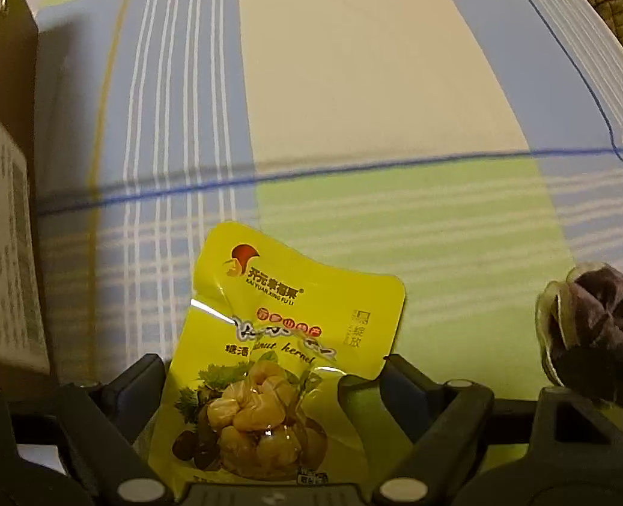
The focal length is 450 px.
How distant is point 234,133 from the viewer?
0.20 meters

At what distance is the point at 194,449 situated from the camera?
132 mm

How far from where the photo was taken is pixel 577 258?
0.19 meters

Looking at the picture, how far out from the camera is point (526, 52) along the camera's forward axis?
0.816 ft

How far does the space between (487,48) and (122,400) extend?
0.27m

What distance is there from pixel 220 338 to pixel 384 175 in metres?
0.10

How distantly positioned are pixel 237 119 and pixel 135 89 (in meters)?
0.06

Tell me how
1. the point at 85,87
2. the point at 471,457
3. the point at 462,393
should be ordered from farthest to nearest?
the point at 85,87 → the point at 462,393 → the point at 471,457

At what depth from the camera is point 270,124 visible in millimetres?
207

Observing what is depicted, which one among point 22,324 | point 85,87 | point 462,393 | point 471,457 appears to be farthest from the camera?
point 85,87

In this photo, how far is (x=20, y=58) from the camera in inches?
7.38

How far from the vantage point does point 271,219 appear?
0.618 ft

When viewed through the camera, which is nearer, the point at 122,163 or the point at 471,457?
the point at 471,457

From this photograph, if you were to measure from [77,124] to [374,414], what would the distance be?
0.20 meters

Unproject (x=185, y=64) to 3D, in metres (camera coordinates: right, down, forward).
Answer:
(-0.067, -0.102, 0.220)

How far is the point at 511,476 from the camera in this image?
0.06 m

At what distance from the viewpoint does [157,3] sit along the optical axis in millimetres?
241

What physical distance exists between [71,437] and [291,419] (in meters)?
0.07

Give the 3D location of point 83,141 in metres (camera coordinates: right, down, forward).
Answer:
(-0.112, -0.056, 0.197)

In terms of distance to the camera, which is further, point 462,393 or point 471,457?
point 462,393

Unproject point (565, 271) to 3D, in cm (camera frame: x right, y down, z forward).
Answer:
(12.1, 0.9, 19.0)

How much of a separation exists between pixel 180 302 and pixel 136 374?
0.05 metres
